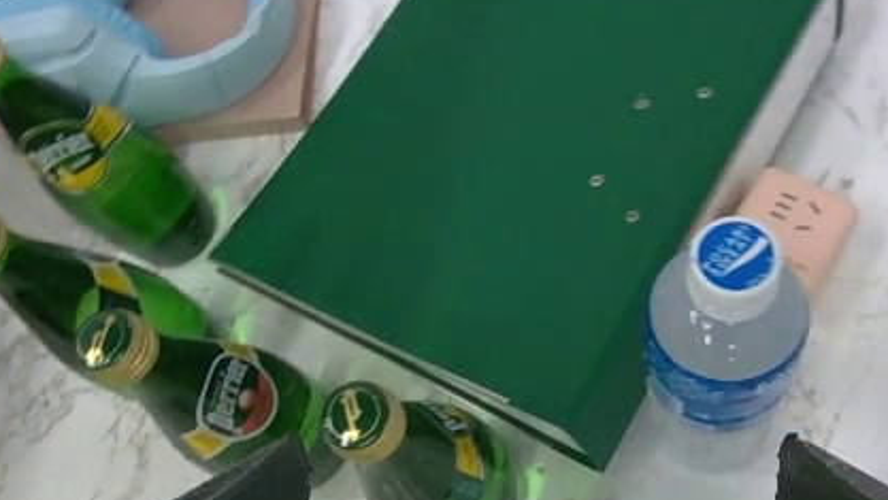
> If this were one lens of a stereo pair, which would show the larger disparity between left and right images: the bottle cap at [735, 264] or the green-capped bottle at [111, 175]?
the bottle cap
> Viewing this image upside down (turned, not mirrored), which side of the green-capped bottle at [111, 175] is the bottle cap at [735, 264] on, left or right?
left
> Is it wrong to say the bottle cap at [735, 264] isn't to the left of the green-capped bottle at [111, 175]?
no
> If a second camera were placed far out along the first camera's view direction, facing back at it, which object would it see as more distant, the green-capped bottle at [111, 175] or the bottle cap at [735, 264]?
the bottle cap
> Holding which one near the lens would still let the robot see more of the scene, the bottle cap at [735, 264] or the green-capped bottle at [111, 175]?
the bottle cap
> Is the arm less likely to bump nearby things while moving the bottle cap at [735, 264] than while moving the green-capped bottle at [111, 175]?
yes
